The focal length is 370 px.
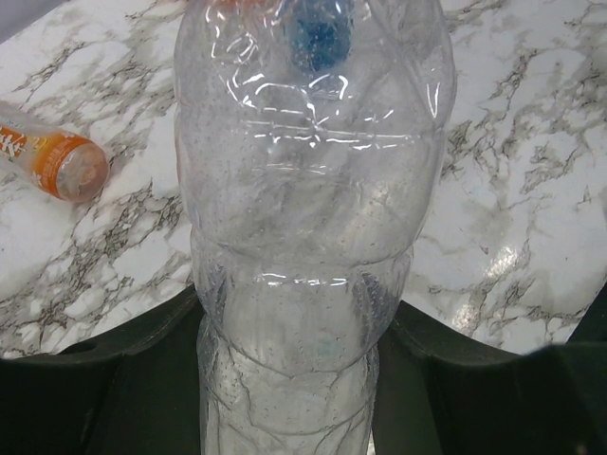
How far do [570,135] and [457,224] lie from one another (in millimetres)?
180

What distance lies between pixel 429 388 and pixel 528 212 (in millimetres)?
395

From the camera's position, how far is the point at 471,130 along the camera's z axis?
1.376 feet

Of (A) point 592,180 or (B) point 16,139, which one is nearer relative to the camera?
(B) point 16,139

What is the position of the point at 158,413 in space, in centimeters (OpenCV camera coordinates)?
(-3.3, 4.1, 8.2)

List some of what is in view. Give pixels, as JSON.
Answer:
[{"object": "clear thin-walled plastic bottle", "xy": [313, 237]}]

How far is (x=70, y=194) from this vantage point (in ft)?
1.166

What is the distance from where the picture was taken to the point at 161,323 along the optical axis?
9.1 cm

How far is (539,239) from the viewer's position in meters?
0.380

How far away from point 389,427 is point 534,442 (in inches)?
2.29

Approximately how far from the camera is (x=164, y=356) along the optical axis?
0.085 metres

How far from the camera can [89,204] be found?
1.279 ft

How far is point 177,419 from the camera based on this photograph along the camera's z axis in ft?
0.308

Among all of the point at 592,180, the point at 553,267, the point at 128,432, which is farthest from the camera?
the point at 592,180

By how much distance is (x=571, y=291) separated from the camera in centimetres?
36.3

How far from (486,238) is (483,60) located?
0.231 meters

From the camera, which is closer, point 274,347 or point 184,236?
point 274,347

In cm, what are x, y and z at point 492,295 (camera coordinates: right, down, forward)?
(18.3, 6.2, 36.2)
